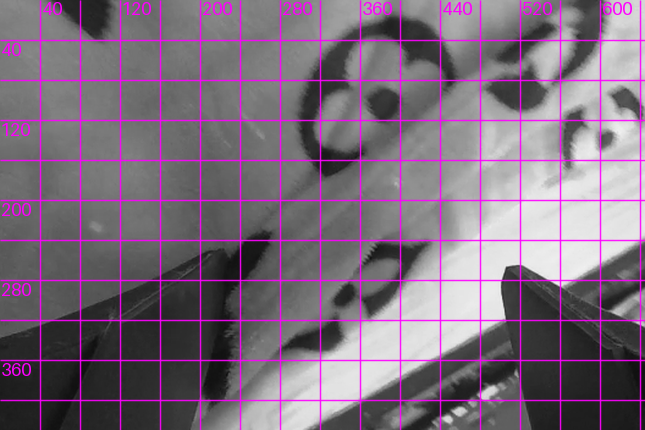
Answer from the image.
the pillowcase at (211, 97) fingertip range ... 0.069 m.
